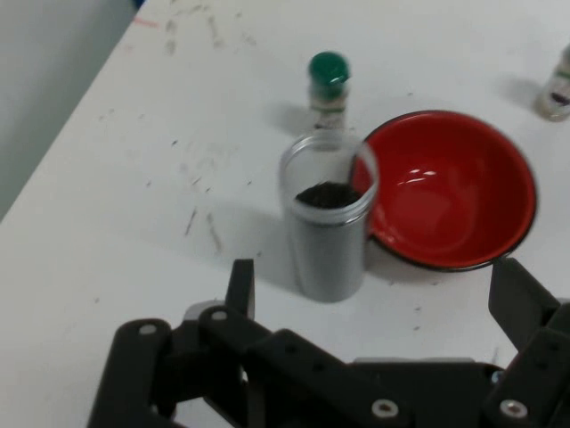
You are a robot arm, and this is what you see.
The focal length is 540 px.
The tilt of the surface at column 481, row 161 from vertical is 29°.
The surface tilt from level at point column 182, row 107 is 0°.
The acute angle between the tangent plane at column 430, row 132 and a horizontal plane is 61°.
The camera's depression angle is 64°.
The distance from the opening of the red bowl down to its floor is 6 cm.
